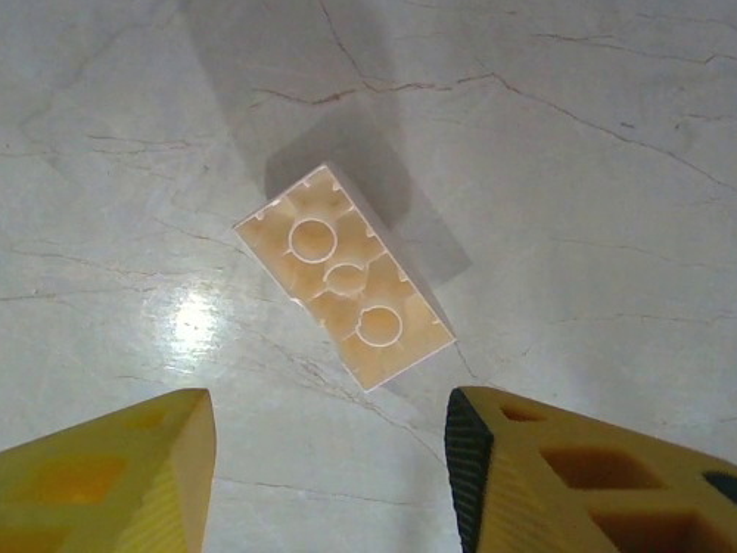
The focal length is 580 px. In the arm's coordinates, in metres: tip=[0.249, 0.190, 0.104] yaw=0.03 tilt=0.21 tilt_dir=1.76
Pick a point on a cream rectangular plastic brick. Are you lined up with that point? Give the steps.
Cream rectangular plastic brick: pixel (345, 277)
Spot straight below the gripper: (337, 264)
Error right in the image ~ 0.003 m
Error up in the image ~ -0.005 m
Image right, in the arm's axes = (cos(yaw), sin(yaw)) = (cos(0.03), sin(0.03)) = (1.000, 0.030)
Image up, in the arm's axes = (-sin(yaw), cos(yaw)) = (-0.030, 1.000)
Move = error right * image right + error up * image up = 0.003 * (1.000, 0.030) + (-0.005) * (-0.030, 1.000) = (0.003, -0.005) m
Goal = tip + move = (0.249, 0.190) + (0.003, -0.005) = (0.252, 0.185) m
Length of the move = sqrt(0.003**2 + (-0.005)**2) = 0.006 m
Lined up (within 0.02 m)? 0.006 < 0.02, so yes
